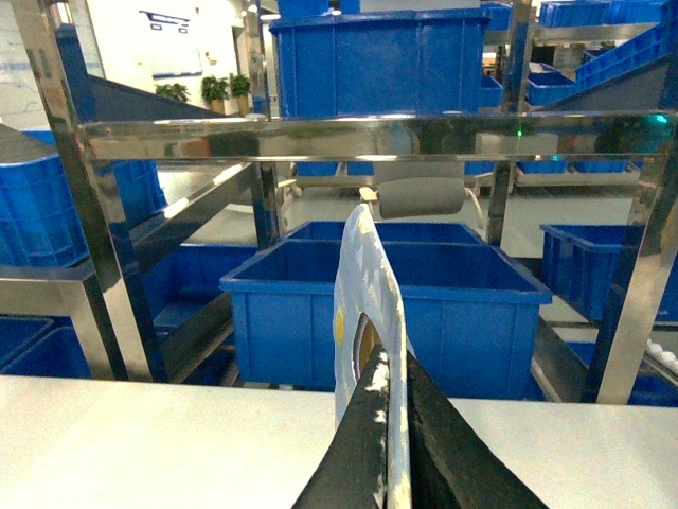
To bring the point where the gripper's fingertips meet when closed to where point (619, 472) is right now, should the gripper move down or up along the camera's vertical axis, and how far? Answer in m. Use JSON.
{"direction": "down", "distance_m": 0.203}

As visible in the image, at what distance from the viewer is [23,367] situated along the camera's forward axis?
0.996 metres

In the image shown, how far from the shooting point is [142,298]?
1.968 ft

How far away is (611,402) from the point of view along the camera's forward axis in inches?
21.42

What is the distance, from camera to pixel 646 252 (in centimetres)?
45.6

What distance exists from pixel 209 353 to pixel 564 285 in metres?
0.868

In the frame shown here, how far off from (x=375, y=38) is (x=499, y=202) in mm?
635

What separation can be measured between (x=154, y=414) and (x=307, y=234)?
729mm

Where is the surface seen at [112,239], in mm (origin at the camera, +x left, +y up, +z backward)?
(299, 32, -538)

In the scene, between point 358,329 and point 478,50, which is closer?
point 358,329

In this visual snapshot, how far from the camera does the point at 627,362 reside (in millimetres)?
518

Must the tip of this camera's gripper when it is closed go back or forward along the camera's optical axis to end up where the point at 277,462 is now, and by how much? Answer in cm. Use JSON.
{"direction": "forward", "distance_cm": 38.3}

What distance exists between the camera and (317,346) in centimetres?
64.8

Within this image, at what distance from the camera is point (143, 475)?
47.4 centimetres

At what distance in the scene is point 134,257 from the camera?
1.900 feet

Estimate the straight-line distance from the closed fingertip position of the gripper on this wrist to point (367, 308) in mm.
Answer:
28

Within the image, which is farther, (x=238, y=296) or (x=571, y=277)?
(x=571, y=277)

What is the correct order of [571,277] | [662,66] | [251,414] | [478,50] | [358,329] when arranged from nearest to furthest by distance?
[358,329] → [662,66] → [251,414] → [478,50] → [571,277]

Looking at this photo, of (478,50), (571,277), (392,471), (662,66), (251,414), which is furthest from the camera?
(571,277)

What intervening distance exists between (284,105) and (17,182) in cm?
40.9

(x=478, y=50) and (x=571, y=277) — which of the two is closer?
(x=478, y=50)

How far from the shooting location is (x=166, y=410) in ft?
1.832

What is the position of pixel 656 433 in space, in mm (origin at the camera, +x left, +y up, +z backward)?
(-361, -200, -499)

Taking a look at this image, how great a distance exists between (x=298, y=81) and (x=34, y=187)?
428 millimetres

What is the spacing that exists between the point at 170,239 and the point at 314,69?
40.0 cm

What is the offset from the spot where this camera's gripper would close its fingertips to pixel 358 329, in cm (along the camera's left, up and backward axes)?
(0.6, 0.1, -3.9)

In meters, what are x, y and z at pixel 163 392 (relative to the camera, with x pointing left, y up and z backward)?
(0.257, -0.179, -0.589)
